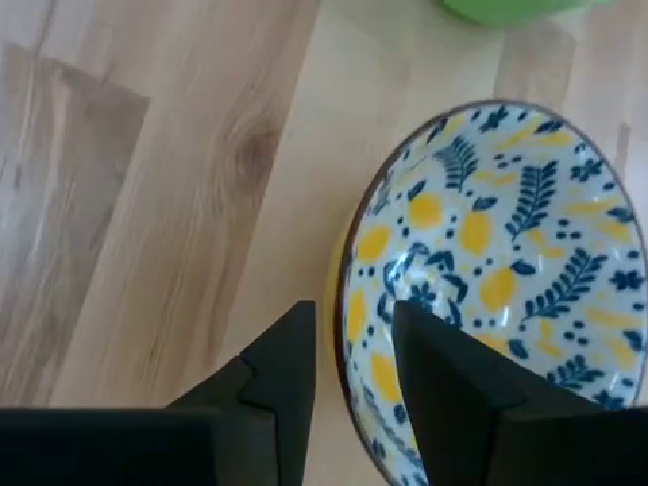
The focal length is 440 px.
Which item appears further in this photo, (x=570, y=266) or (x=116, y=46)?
(x=570, y=266)

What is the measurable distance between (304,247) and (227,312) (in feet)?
0.115

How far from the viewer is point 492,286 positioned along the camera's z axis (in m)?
0.174

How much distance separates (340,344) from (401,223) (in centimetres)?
7.1

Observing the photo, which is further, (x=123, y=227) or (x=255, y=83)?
(x=255, y=83)

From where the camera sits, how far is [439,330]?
87mm

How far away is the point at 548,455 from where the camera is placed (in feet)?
0.157

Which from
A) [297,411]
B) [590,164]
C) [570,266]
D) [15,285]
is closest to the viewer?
[297,411]

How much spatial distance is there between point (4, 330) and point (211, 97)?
3.62 inches

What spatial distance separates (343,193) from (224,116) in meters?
0.051

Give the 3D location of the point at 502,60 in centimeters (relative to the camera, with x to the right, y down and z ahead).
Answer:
(8.3, -8.5, 20.5)

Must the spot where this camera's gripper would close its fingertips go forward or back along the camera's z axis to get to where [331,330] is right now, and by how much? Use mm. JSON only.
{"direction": "forward", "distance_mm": 49}

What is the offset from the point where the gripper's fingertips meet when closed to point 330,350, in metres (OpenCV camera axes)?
(-0.006, 0.019, 0.050)

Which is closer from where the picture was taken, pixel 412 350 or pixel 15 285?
pixel 412 350

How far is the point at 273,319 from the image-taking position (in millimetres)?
150

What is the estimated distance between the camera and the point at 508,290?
6.80 inches

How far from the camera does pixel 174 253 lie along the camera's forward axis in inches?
5.41

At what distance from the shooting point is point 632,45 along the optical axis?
25.0 centimetres

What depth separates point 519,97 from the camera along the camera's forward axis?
20.8cm

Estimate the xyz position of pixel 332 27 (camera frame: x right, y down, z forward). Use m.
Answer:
(0.003, -0.081, 0.165)

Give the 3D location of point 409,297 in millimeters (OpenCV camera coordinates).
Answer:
(32, 21, 164)

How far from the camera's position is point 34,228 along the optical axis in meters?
0.121

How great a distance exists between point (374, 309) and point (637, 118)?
0.686ft

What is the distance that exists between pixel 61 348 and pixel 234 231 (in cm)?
6.1

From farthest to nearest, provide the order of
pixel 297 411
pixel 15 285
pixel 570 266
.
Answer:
1. pixel 570 266
2. pixel 15 285
3. pixel 297 411

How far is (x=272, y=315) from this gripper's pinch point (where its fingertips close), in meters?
0.049

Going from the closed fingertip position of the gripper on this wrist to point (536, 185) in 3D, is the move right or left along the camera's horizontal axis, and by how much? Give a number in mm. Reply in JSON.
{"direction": "right", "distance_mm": 64}
